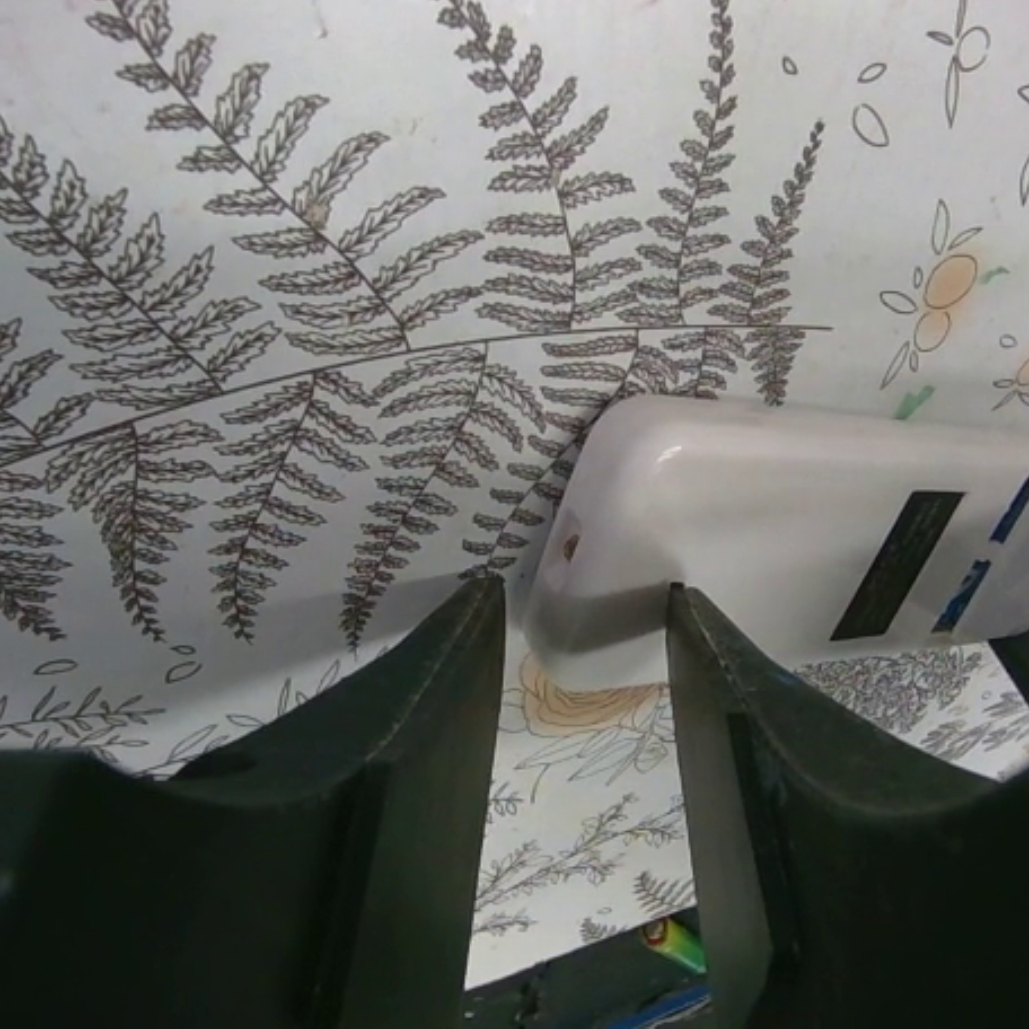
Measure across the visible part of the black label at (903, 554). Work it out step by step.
Physical size ≈ 3.5 cm
Edge pixels: (856, 638), (939, 493)
Size in pixels = sqrt((939 - 856)^2 + (638 - 493)^2) = 167 px
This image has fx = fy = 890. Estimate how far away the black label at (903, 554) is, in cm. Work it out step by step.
Depth = focal length * physical size / size in pixels = 890 * 3.5 / 167 = 18.7 cm
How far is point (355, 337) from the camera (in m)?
0.117
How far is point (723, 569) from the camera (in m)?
0.152
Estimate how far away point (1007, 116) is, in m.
0.149
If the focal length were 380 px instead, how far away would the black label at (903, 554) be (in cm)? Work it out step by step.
Depth = focal length * physical size / size in pixels = 380 * 3.5 / 167 = 8.0 cm
